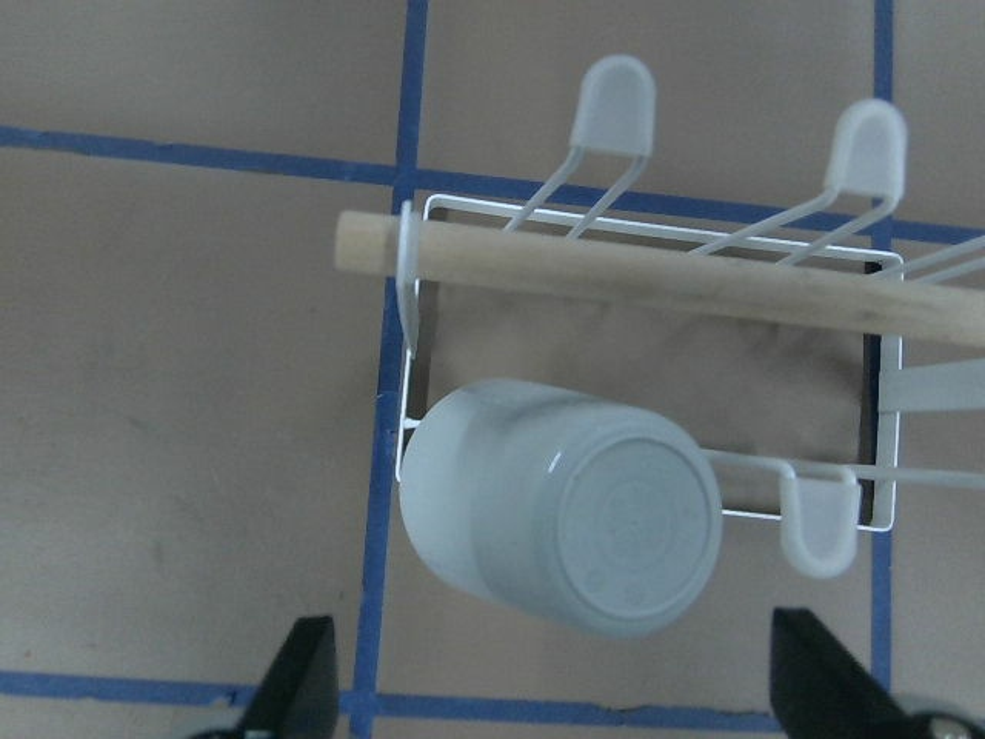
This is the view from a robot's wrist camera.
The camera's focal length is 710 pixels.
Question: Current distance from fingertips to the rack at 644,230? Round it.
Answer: 22 cm

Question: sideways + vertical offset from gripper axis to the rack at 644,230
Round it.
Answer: 6 cm right / 11 cm up

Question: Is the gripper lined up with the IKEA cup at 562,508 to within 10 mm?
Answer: no

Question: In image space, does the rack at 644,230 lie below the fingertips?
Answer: no

